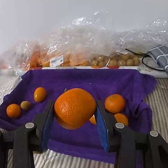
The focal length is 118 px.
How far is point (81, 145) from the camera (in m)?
0.18
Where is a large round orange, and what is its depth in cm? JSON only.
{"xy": [75, 108], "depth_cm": 9.6}
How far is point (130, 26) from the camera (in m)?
0.35
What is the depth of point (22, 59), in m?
0.43
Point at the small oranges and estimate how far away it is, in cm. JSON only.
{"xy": [114, 103], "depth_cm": 20.7}
